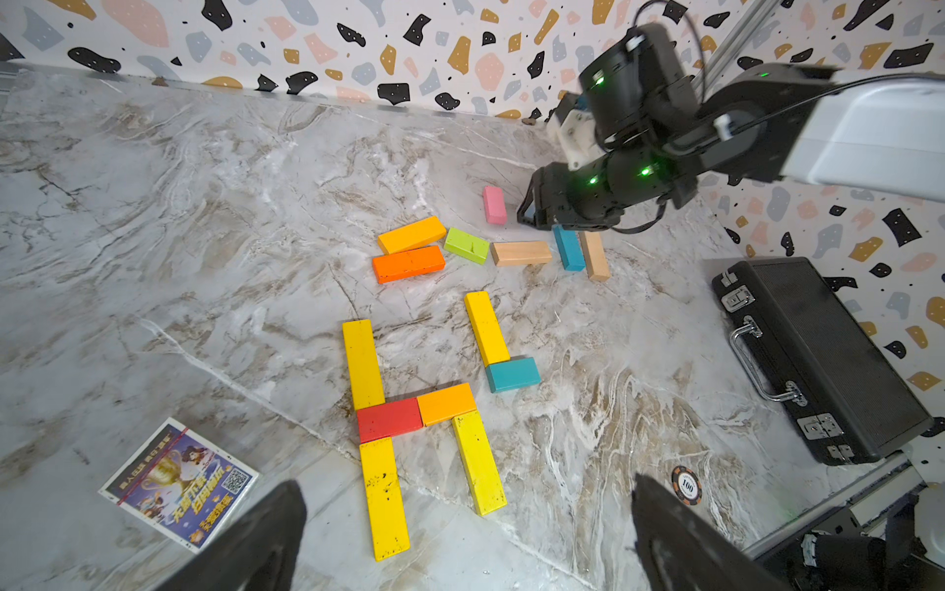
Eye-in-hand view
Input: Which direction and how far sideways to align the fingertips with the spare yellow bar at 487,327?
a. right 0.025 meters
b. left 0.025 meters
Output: a
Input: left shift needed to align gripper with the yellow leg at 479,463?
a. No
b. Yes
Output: a
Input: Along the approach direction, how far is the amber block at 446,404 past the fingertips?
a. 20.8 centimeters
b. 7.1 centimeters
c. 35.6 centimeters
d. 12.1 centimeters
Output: a
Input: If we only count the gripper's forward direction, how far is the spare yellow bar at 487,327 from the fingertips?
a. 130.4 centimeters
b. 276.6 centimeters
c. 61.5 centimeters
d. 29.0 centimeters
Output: d
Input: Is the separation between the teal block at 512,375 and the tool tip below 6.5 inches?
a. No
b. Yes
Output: a
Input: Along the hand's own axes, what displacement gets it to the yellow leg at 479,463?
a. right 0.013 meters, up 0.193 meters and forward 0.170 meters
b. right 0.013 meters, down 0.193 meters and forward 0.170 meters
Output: b
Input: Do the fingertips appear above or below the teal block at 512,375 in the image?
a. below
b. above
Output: a
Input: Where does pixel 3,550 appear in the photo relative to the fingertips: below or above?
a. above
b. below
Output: b
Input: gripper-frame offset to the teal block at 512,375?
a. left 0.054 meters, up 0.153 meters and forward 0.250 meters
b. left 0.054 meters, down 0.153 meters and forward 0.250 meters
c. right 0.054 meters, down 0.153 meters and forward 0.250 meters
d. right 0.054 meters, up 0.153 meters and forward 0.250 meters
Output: c
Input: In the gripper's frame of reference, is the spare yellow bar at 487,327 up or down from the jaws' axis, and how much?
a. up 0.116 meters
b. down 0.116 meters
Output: b
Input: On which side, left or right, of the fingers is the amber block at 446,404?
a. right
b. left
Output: b
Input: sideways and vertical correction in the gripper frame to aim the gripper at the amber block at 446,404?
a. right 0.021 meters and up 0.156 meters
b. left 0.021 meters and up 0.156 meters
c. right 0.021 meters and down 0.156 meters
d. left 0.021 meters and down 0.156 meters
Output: d
